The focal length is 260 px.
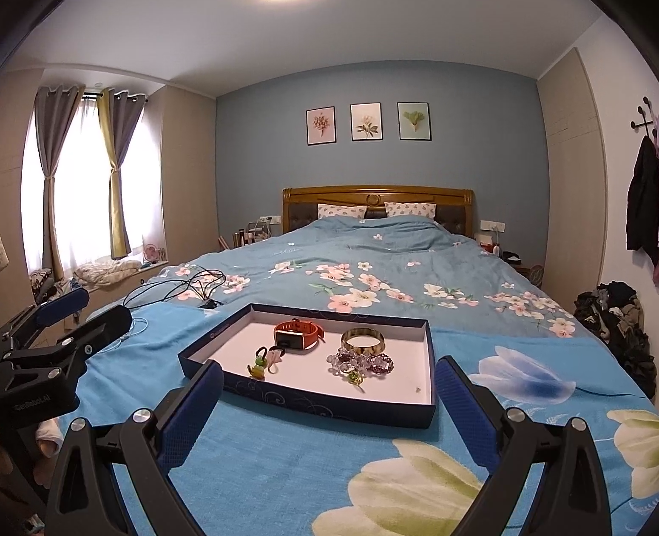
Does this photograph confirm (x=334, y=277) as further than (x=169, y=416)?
Yes

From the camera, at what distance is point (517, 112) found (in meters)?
1.693

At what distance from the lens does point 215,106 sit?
8.415ft

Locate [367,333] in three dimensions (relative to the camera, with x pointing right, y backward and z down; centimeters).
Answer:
(5.8, -38.8, 10.0)

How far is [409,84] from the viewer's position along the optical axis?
1.974 m

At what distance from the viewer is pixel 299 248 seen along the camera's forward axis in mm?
1293

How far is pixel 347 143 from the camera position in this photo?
2312 mm

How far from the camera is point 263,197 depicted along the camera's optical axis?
8.867ft

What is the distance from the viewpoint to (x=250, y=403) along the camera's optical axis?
0.799ft

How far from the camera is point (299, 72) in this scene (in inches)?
87.77

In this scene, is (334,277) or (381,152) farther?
(381,152)

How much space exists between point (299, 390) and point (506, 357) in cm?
29.1

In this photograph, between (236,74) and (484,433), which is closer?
(484,433)

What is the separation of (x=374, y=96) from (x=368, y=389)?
8.550 ft

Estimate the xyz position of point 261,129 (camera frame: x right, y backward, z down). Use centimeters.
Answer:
(-73.3, -251.8, -153.3)

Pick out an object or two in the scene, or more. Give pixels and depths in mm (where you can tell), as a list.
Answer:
- orange smartwatch (296, 335): 346 mm
- purple bead bracelet (360, 362)
- gold bangle (362, 340)
- shallow navy box (326, 407): 223 mm
- black cable (177, 286)

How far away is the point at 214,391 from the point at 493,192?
8.456 ft

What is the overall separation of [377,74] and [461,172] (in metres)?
1.267
